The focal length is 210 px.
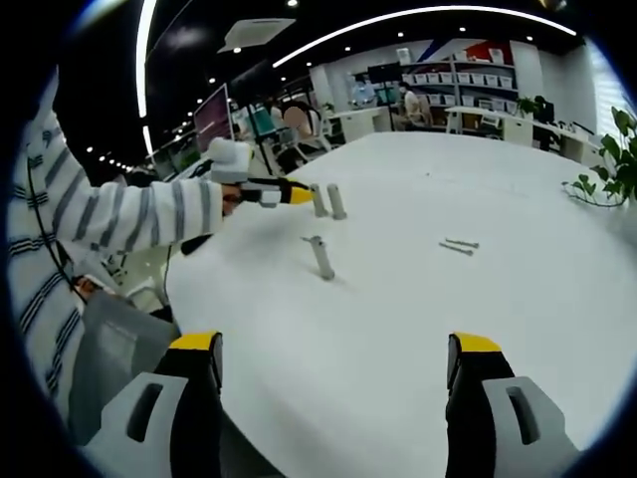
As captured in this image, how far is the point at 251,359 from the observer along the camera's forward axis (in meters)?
0.201

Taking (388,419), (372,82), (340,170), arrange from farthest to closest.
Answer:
1. (372,82)
2. (340,170)
3. (388,419)

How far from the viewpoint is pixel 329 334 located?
0.211 metres

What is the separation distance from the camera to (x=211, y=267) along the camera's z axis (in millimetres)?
372

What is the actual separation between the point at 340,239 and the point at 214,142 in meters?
0.255

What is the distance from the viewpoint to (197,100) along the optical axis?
342.1 centimetres

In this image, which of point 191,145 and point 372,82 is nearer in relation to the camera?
point 372,82

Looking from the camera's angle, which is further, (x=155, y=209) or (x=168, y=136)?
(x=168, y=136)

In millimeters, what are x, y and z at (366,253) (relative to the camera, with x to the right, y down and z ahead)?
(54, 15, 298)

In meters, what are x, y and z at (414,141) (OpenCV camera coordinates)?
(0.350, -0.413, 0.742)

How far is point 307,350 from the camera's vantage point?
0.201 meters

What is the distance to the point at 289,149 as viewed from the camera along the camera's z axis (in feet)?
7.390

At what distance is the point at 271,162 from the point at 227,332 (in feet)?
6.939

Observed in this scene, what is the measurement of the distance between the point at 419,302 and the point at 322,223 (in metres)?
0.235

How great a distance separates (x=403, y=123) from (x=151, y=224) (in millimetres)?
4228

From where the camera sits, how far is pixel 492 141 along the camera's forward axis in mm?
628

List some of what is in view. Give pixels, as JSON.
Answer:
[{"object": "striped sleeve", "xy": [119, 214]}]

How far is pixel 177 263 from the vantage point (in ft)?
1.414
